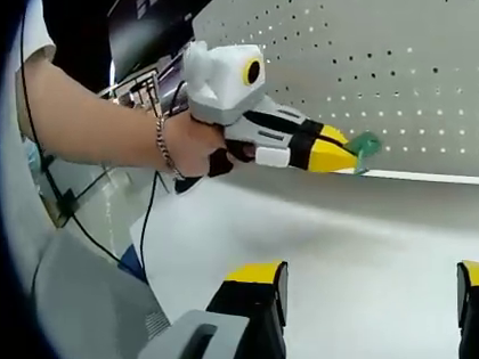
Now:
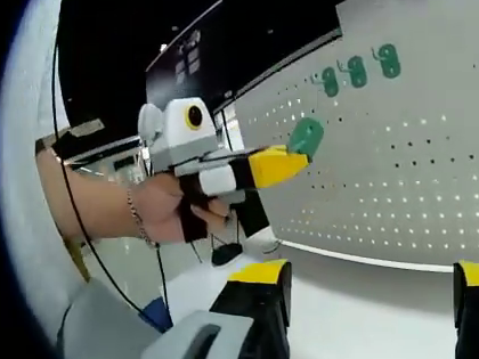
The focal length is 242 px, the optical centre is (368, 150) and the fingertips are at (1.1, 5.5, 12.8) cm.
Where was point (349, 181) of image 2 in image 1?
[306, 94]
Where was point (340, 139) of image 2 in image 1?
[294, 42]
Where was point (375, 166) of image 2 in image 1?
[332, 74]
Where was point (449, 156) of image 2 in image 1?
[411, 68]
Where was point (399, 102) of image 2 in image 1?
[357, 2]
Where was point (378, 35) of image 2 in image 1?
out of view
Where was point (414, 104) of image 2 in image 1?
[374, 8]
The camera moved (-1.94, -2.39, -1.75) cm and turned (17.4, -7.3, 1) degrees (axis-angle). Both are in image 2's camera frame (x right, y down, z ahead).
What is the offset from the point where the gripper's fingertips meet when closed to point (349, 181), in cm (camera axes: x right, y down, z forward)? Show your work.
Same point in image 1: (306, 94)
Lens distortion: too large to triangulate
Estimated depth ≈ 38.5 cm
Right of the camera = (x - centre x) · depth / focal length = (349 - 368) · 38.5 / 242 = -3.0 cm
Down from the camera = (y - centre y) · depth / focal length = (181 - 150) · 38.5 / 242 = 4.9 cm
From the fingertips = (right, down, depth) - fingertips = (-3.0, 4.9, 38.5) - (1.1, 5.5, 12.8) = (-4.1, -0.6, 25.7) cm
Between the fingers? no
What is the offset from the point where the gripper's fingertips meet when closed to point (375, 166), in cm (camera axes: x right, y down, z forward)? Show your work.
Same point in image 1: (332, 74)
Lens distortion: too large to triangulate
Estimated depth ≈ 35.1 cm
Right of the camera = (x - centre x) · depth / focal length = (375 - 368) · 35.1 / 242 = 1.0 cm
Down from the camera = (y - centre y) · depth / focal length = (166 - 150) · 35.1 / 242 = 2.3 cm
From the fingertips = (right, down, depth) - fingertips = (1.0, 2.3, 35.1) - (1.1, 5.5, 12.8) = (-0.1, -3.2, 22.3) cm
Between the fingers? no
